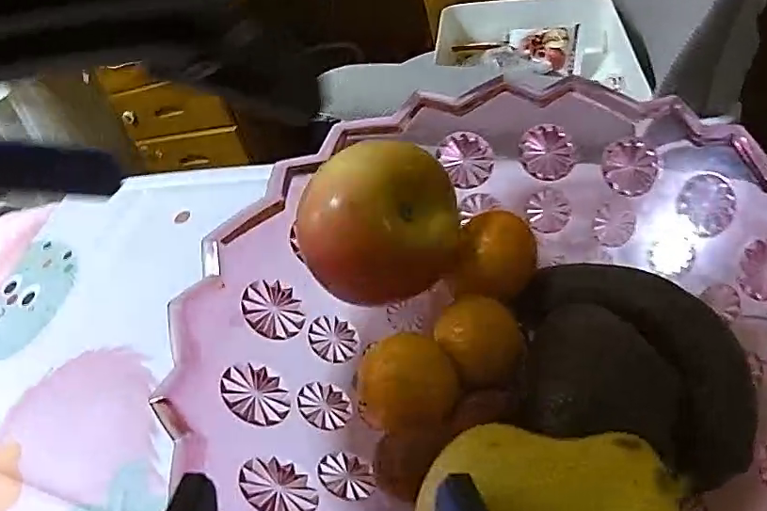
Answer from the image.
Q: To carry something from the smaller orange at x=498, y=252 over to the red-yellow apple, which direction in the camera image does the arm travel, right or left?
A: Left.
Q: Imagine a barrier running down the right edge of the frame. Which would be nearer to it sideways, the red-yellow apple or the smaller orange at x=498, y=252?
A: The smaller orange.
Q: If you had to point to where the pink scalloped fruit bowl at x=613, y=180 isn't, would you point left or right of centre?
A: Left.
